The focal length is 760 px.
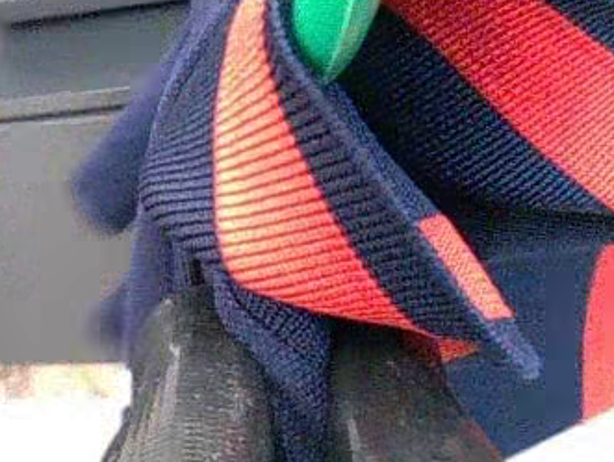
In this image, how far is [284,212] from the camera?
0.065m

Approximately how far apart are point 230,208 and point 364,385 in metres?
0.020

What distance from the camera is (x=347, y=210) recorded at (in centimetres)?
6.3

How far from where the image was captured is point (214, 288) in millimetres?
74

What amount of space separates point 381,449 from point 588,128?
0.039 m

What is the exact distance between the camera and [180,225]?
0.074m

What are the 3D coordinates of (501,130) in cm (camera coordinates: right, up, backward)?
(1.9, 1.0, -7.7)

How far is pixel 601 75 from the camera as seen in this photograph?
3.01 inches

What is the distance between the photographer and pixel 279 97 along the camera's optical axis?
62 millimetres

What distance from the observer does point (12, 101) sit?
597 mm

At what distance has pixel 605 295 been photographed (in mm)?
110

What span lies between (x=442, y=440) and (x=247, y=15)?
1.55 inches

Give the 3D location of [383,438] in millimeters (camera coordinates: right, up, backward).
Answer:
(6, -17, -62)

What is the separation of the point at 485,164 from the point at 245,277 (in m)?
0.028

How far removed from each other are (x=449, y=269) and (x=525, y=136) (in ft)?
0.067

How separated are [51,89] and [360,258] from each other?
589 millimetres

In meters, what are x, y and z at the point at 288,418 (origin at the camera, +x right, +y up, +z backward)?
(-0.002, -0.017, -0.069)

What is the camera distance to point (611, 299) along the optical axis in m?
0.112
